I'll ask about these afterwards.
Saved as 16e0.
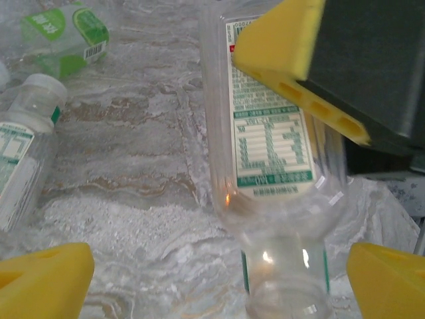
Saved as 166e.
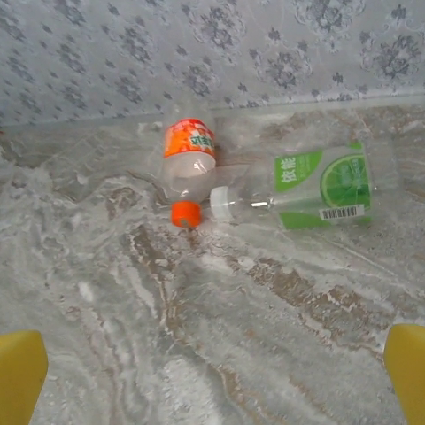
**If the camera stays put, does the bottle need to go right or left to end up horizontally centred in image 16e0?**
right

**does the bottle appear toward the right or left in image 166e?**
right

